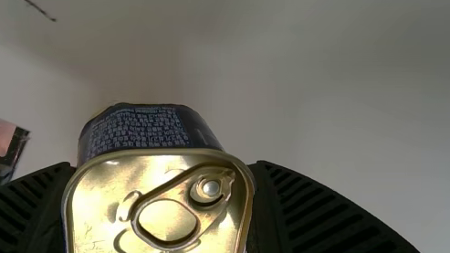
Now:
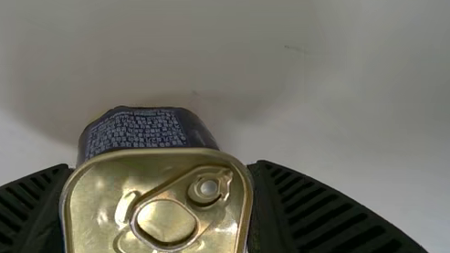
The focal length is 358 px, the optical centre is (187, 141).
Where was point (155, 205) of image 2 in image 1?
moved
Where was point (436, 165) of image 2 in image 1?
[416, 117]
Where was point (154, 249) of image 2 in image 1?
moved
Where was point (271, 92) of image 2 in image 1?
[283, 68]
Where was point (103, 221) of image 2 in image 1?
moved
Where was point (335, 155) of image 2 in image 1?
[336, 115]
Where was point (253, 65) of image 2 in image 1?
[268, 47]
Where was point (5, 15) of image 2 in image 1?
[74, 24]
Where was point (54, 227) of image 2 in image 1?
on the gripper
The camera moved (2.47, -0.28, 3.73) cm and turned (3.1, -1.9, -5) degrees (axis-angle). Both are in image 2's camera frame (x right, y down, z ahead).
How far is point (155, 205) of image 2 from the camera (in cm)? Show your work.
In image 1: it moved, so can't triangulate
Depth by eye ~ 10.4 cm
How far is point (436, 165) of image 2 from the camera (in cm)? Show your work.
In image 1: (416, 117)
Lens distortion: small
With the camera's turn undone = (416, 117) rotated by (-3.1, 1.9, 5) degrees = (433, 157)
Shift in y = 157 - 165 = -8 px, too small to triangulate
Depth by eye ~ 18.4 cm
